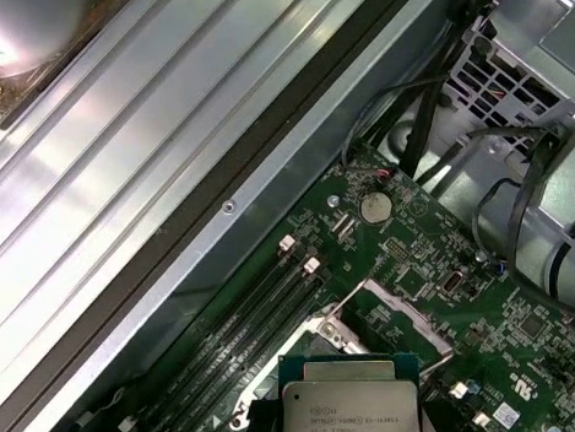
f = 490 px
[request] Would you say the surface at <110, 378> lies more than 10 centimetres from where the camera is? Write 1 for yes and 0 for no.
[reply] 1
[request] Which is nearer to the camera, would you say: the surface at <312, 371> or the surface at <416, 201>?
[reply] The surface at <312, 371> is closer.
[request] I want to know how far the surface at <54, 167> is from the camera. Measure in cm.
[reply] Its depth is about 36.6 centimetres.
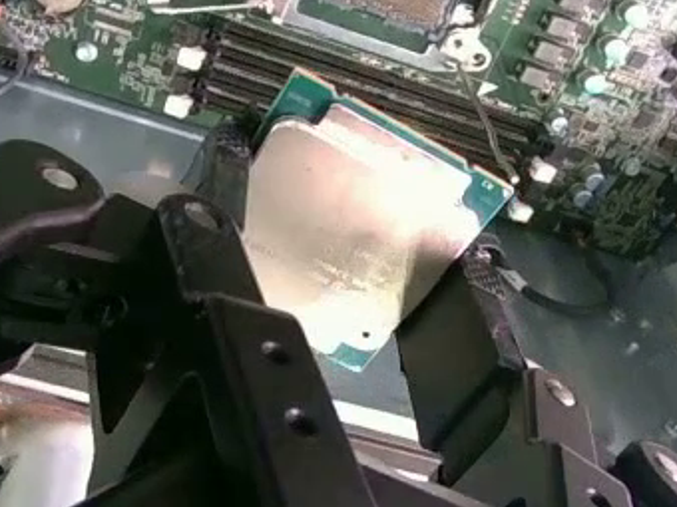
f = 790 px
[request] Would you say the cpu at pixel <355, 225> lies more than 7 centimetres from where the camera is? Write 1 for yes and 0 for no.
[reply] 1
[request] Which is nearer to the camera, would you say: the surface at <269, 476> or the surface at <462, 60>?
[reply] The surface at <269, 476> is closer.
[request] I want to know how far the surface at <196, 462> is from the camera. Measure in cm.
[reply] Its depth is about 7.8 centimetres.
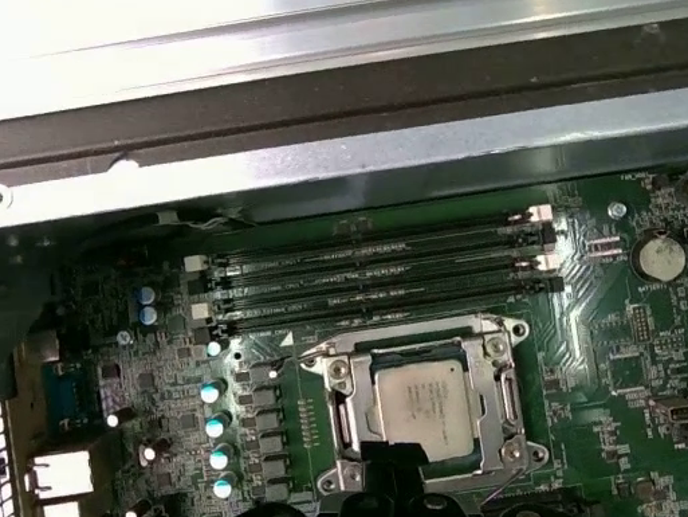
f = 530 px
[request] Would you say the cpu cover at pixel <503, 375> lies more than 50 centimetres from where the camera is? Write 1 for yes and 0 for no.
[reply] 0
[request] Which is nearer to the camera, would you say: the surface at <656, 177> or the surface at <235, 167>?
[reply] The surface at <235, 167> is closer.
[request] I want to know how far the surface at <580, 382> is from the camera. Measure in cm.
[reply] Its depth is about 23.6 centimetres.
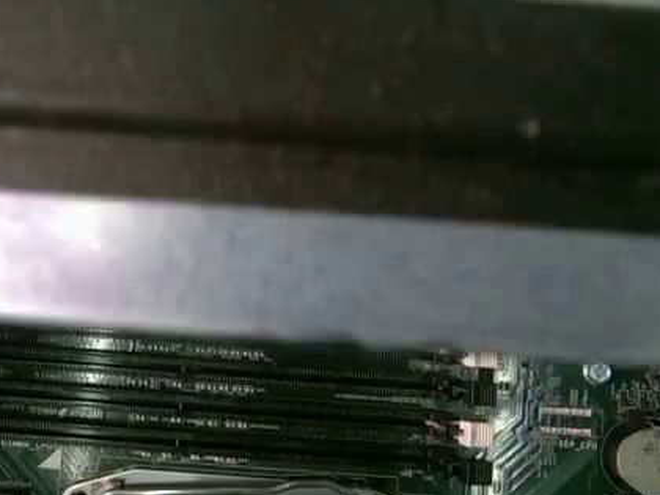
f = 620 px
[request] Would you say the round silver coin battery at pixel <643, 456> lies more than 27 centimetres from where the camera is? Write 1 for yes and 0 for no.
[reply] 0
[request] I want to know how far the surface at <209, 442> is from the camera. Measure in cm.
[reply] Its depth is about 17.2 centimetres.
